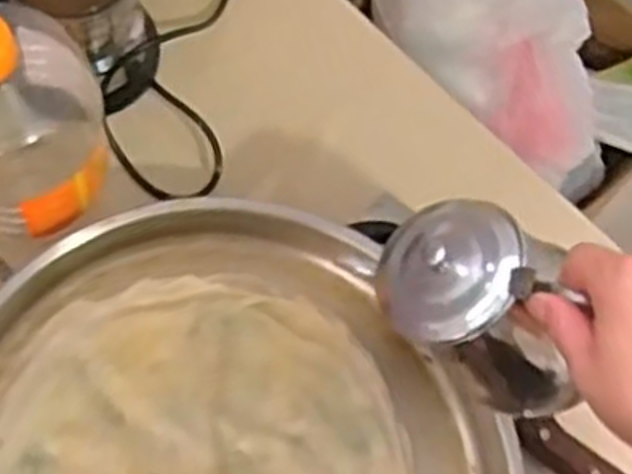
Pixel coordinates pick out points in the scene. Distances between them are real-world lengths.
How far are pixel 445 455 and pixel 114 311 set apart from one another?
23.5cm

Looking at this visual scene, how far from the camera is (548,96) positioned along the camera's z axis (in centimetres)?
116.0

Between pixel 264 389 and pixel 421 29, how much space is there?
631mm

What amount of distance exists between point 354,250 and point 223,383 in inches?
4.75

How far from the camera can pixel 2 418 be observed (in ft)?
2.134

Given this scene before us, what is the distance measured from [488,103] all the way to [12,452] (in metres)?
0.721

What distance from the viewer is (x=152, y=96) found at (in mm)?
806

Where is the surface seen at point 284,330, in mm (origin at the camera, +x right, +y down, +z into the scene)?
(-23, 62, 699)

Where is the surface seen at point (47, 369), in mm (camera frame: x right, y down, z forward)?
(-174, 85, 663)

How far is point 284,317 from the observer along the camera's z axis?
2.306 ft

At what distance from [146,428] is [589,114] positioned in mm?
736

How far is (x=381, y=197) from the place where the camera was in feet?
2.660

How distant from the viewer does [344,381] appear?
0.696 meters

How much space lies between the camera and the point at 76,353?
2.191 feet

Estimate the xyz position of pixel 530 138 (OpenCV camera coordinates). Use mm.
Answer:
(240, -113, 1179)

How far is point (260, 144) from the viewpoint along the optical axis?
84.0 cm

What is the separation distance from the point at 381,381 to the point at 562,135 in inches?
22.02

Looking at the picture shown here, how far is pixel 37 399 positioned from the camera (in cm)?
65.7

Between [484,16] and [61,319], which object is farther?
[484,16]
